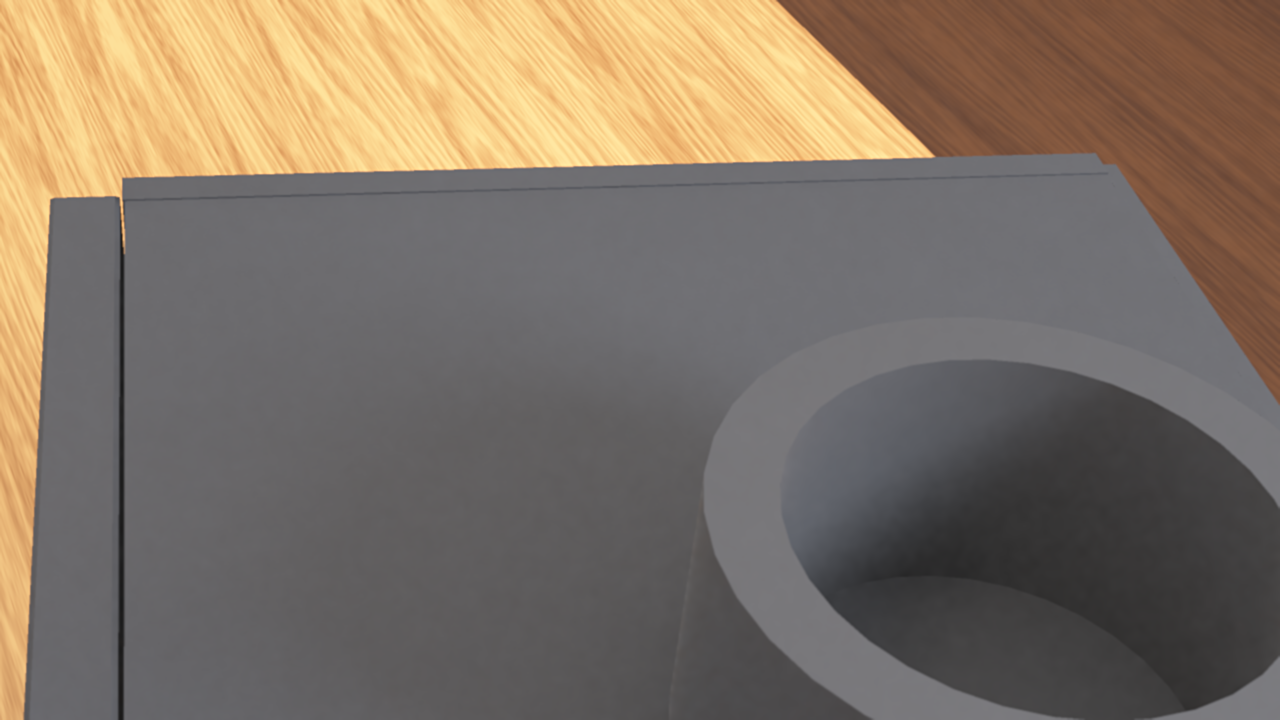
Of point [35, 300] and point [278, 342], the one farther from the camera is point [35, 300].
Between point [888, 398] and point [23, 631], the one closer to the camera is point [888, 398].
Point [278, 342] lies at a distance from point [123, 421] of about 3.3 centimeters.
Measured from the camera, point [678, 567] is 34.8 centimeters away.
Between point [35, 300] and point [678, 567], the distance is 36.2 centimeters.
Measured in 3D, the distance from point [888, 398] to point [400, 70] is 48.9 centimeters.
